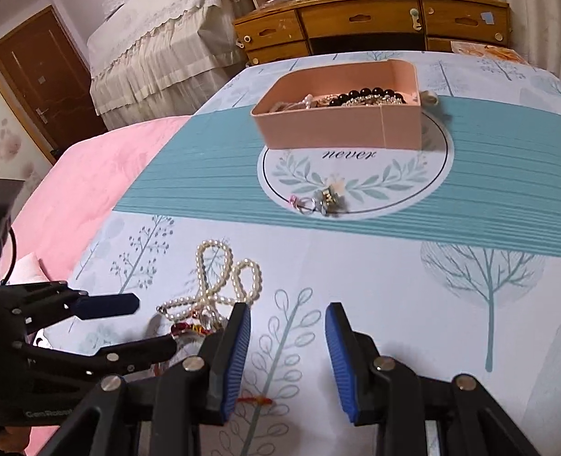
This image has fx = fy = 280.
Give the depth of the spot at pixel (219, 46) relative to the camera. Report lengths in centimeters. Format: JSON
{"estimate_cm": 116.9}
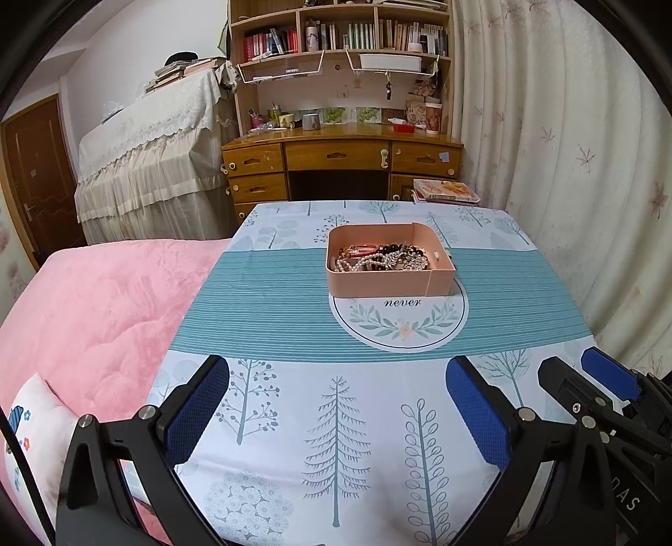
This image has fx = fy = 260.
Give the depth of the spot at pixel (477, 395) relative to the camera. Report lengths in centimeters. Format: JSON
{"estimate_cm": 7.9}
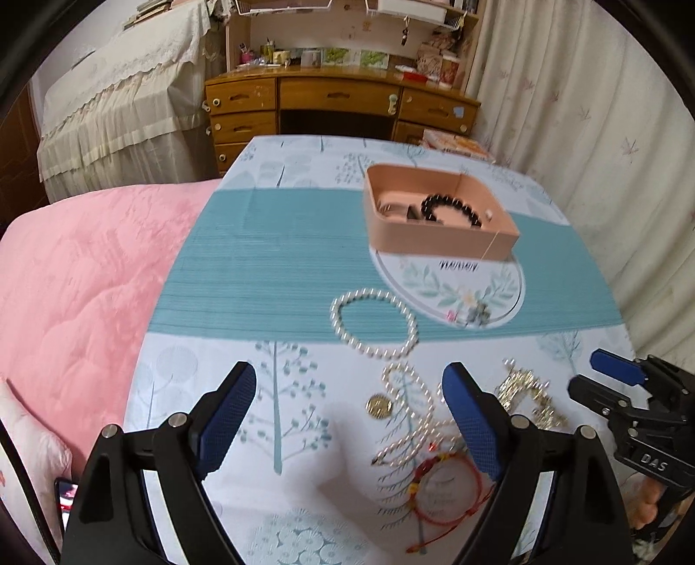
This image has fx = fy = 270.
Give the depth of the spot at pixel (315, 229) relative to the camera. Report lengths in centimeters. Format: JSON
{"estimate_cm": 30.2}
